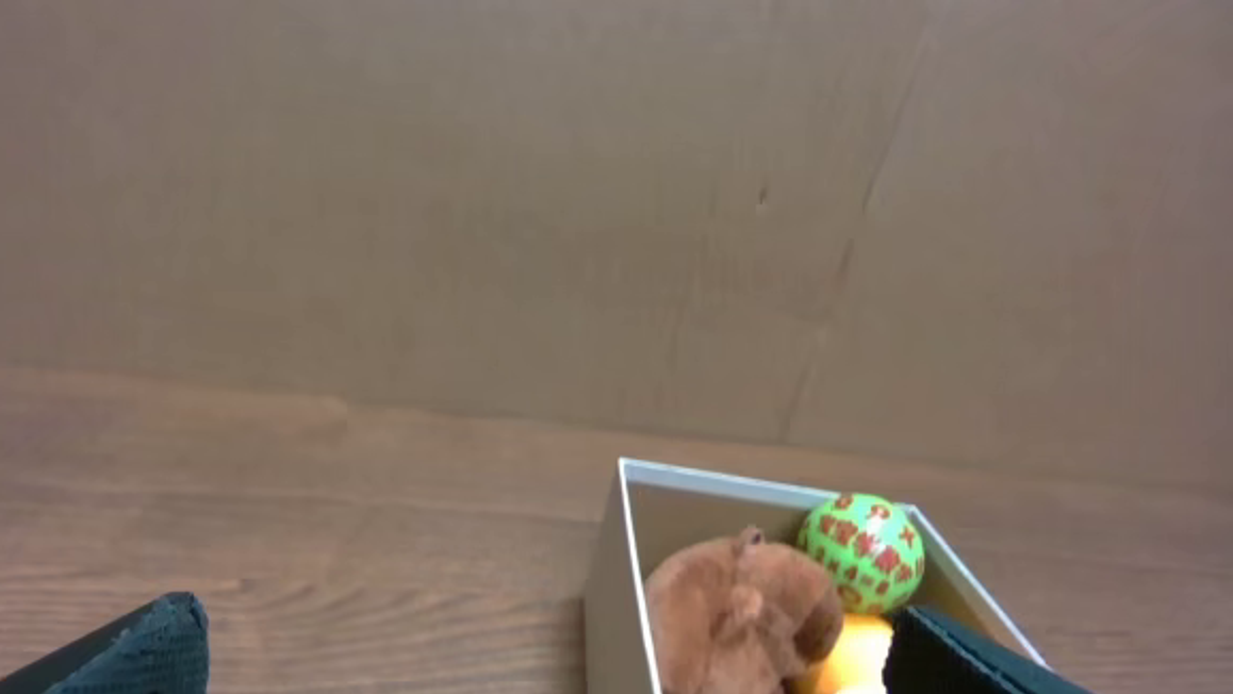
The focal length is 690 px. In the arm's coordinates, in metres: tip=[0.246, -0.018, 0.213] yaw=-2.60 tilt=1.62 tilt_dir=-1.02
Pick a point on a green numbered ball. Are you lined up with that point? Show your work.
Green numbered ball: at (861, 539)
Spot straight below the gripper: below the picture
Error right in the picture ≈ 0.187 m
Error up in the picture ≈ 0.229 m
Picture right, in the arm's axes = (cos(yaw), sin(yaw)) = (cos(-2.60), sin(-2.60)) = (-0.857, -0.516)
Picture up, in the arm's axes = (-sin(yaw), cos(yaw)) = (0.516, -0.857)
Move = error right * picture right + error up * picture up = 0.187 * (-0.857, -0.516) + 0.229 * (0.516, -0.857) = (-0.042, -0.293) m
New position = tip + move = (0.246, -0.018) + (-0.042, -0.293) = (0.204, -0.311) m
Distance to move = sqrt((-0.042)^2 + (-0.293)^2) = 0.296 m
Lined up (within 0.02 m)? 0.296 >= 0.02, so no
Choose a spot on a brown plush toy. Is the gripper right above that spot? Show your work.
Brown plush toy: at (744, 603)
Spot straight below the gripper: below the picture
Error right in the picture ≈ 0.116 m
Error up in the picture ≈ 0.182 m
Picture right, in the arm's axes = (cos(yaw), sin(yaw)) = (cos(-2.60), sin(-2.60)) = (-0.857, -0.516)
Picture up, in the arm's axes = (-sin(yaw), cos(yaw)) = (0.516, -0.857)
Move = error right * picture right + error up * picture up = 0.116 * (-0.857, -0.516) + 0.182 * (0.516, -0.857) = (-0.006, -0.216) m
New position = tip + move = (0.246, -0.018) + (-0.006, -0.216) = (0.240, -0.234) m
Distance to move = sqrt((-0.006)^2 + (-0.216)^2) = 0.216 m
Lined up (within 0.02 m)? 0.216 >= 0.02, so no
